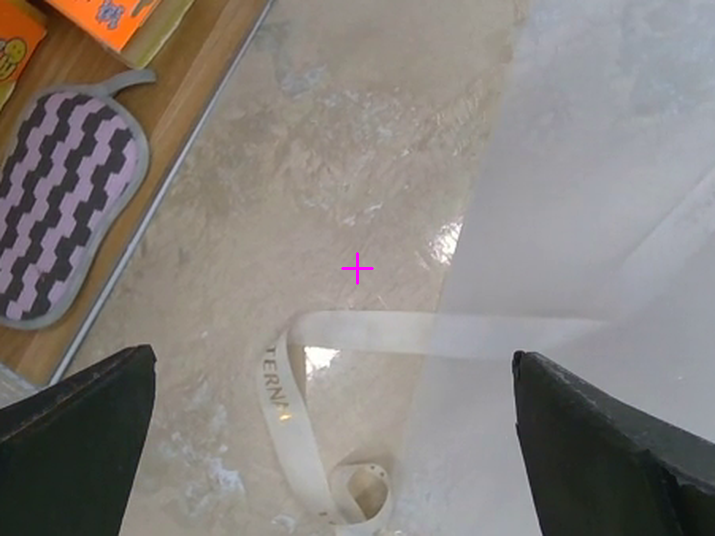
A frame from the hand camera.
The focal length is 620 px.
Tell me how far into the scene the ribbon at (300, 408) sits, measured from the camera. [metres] 0.372
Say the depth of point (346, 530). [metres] 0.361
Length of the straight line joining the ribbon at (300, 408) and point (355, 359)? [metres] 0.044
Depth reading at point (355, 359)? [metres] 0.373
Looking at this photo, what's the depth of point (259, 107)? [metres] 0.397
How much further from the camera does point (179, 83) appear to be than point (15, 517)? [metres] 0.302
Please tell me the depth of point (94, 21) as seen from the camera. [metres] 0.351
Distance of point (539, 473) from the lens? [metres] 0.126
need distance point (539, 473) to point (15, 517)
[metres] 0.095
